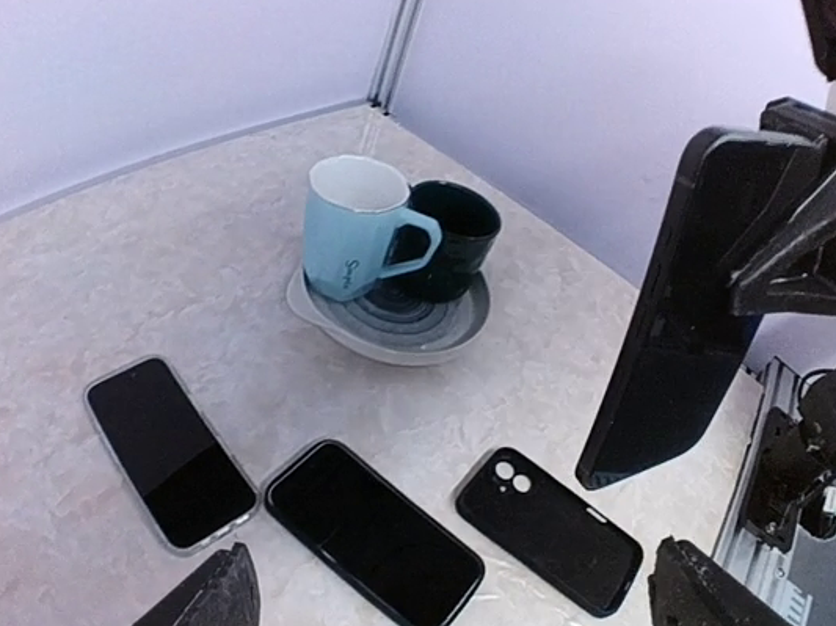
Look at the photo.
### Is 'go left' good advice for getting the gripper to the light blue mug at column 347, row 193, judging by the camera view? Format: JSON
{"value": "yes"}

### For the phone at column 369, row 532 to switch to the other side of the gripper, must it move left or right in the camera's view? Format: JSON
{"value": "right"}

